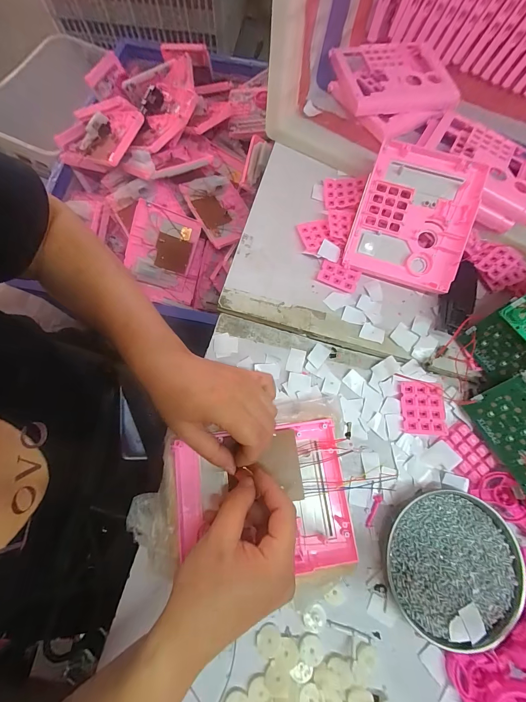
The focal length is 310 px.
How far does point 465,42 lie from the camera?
48.4 centimetres

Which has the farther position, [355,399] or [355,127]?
[355,127]

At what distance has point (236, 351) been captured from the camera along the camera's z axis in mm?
378

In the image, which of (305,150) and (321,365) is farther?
(305,150)

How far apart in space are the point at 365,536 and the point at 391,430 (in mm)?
117

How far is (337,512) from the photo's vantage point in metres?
0.307

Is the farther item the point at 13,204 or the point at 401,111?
the point at 401,111

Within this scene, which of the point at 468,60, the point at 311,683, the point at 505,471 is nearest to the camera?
the point at 311,683

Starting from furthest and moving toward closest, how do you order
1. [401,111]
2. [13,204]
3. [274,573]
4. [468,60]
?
[468,60] > [401,111] > [13,204] > [274,573]

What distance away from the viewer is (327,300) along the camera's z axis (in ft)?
1.274

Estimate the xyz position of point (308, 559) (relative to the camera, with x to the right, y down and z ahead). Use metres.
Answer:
(0.042, 0.194, 0.286)

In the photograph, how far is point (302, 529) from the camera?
303 mm

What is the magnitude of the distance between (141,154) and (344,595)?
832 mm

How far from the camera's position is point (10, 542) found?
0.704 feet

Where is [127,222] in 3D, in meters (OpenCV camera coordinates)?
(-0.309, -0.293, 0.700)

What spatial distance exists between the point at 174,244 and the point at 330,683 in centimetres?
71.2

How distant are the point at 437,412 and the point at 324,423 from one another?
0.478 ft

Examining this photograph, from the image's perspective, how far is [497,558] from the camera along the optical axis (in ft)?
1.030

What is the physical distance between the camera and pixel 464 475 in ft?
1.125

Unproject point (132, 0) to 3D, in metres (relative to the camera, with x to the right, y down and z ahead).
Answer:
(-0.536, -1.441, 1.266)

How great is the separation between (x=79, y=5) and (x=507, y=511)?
216.8 centimetres

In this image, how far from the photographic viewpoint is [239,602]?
20.2cm

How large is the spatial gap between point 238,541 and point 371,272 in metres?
0.331
